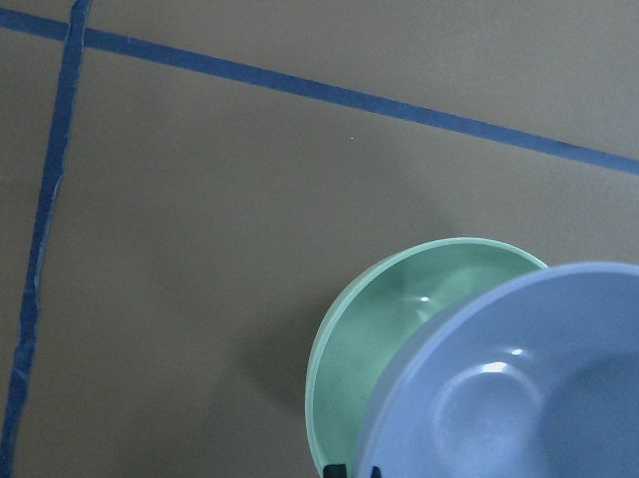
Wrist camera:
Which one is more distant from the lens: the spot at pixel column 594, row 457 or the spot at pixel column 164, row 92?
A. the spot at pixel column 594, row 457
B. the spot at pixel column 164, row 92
B.
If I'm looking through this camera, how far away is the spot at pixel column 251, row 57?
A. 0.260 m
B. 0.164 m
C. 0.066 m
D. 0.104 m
A.
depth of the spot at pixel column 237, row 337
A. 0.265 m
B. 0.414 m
A.
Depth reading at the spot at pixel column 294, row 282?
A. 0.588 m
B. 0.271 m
B.
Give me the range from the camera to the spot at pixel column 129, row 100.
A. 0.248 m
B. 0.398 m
A.
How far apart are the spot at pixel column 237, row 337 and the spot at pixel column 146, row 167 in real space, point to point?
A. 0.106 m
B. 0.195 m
A.
